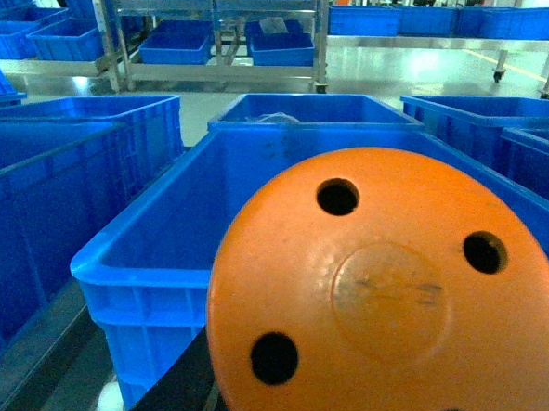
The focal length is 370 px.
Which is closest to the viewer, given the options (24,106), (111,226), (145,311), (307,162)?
(307,162)

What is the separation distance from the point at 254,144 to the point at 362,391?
0.534 metres

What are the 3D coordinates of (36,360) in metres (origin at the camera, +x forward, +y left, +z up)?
(0.332, 0.209, -0.137)

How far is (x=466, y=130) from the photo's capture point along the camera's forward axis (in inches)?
25.98

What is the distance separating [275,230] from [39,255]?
16.73 inches

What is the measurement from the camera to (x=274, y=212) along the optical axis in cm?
7.6

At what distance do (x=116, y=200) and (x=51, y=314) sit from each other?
24.7 centimetres

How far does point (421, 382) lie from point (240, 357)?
0.102ft

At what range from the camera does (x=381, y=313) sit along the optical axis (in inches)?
2.57

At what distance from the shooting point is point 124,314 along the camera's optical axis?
0.653 feet

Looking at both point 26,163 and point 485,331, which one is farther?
point 26,163

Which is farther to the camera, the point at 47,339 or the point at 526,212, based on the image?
the point at 47,339

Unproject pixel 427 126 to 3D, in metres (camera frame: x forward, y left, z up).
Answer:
(0.861, -0.360, 0.186)

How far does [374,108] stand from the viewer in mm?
886

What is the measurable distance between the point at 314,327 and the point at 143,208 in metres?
0.231

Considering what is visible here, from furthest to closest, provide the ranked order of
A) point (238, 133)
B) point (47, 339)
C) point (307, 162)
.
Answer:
point (238, 133) → point (47, 339) → point (307, 162)

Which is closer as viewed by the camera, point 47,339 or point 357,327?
point 357,327

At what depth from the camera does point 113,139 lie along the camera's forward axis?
0.587 m

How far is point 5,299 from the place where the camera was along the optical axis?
360 mm

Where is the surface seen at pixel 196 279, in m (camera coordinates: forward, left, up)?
(0.184, 0.038, -0.037)

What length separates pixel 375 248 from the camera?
0.069m

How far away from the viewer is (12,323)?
368 mm

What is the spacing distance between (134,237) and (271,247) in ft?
0.665
